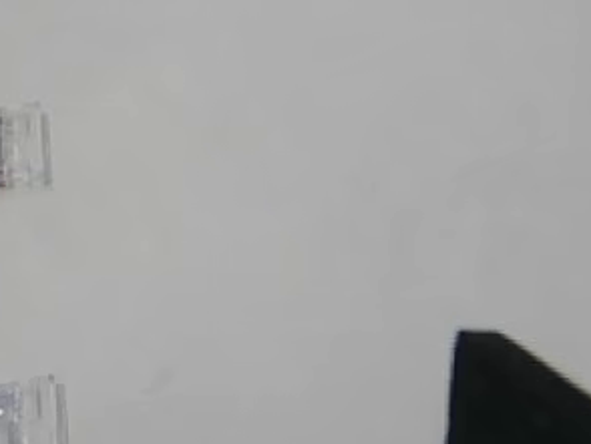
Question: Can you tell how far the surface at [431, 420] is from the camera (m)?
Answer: 0.342 m

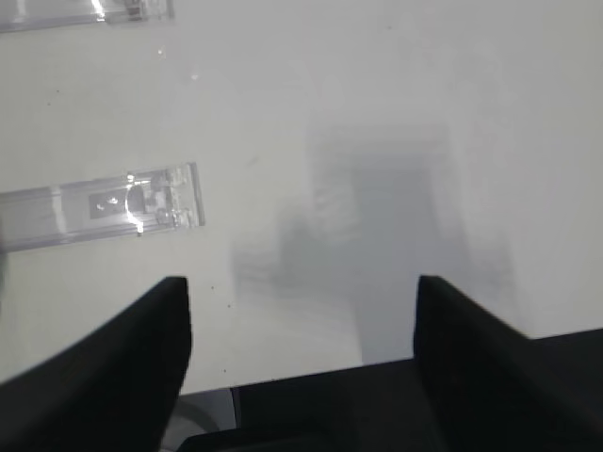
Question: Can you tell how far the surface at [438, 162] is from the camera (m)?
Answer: 0.284 m

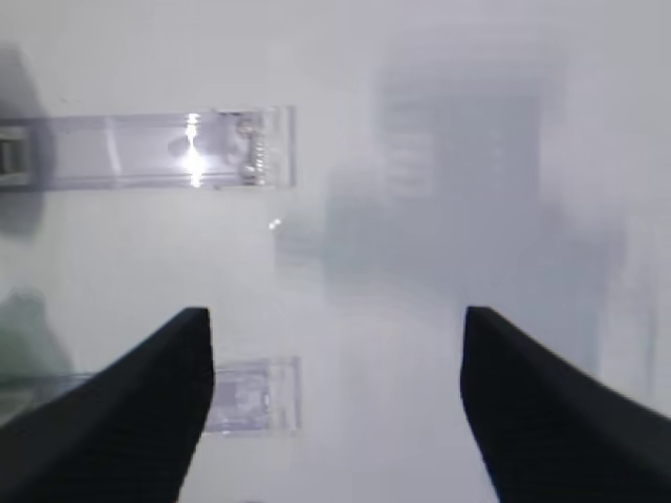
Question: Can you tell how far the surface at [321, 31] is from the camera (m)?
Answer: 0.230 m

